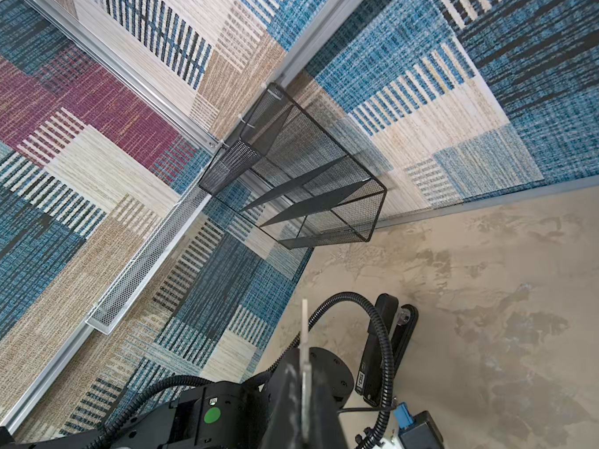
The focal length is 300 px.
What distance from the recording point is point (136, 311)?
0.733 meters

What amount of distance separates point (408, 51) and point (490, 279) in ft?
1.064

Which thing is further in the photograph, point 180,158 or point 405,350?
point 180,158

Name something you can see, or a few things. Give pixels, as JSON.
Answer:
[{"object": "key", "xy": [305, 331]}]

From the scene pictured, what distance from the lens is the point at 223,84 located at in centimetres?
64.4

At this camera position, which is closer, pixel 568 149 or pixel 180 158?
pixel 568 149

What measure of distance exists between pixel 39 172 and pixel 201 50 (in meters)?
0.448

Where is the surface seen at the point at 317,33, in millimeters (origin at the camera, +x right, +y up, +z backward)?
(24, 244, -406)

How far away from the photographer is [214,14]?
20.21 inches

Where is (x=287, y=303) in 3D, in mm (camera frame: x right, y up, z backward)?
(-39, -232, -937)

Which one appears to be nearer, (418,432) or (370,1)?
(418,432)

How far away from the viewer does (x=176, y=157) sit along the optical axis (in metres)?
0.826

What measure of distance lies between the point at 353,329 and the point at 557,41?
0.495m

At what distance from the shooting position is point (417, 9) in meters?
0.372

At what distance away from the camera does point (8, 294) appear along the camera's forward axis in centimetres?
62.1

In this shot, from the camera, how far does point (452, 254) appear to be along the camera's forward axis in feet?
1.635

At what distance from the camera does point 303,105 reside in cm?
59.4

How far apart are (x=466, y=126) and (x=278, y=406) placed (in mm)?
502
